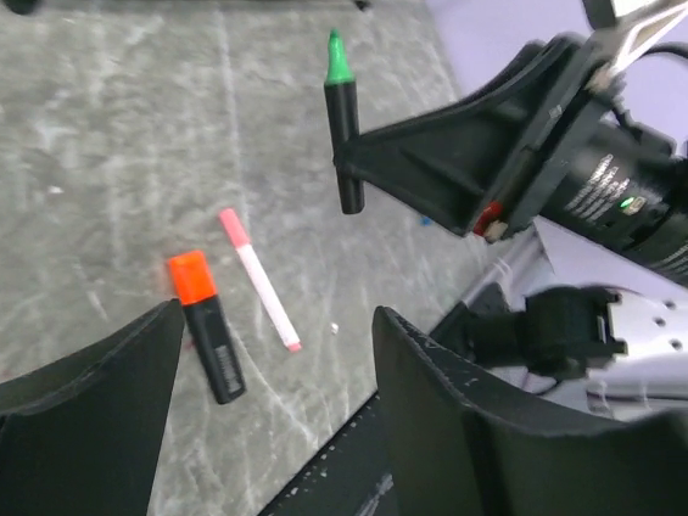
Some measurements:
forward distance from the fingertips along the gripper's axis to the orange marker at [189, 268] (inches): 4.6
the white pen at [234, 230] distance from fingertips (inches): 8.6
the orange marker at [189, 268] lateral offset from jaws (inches; count right as positive): -2.7
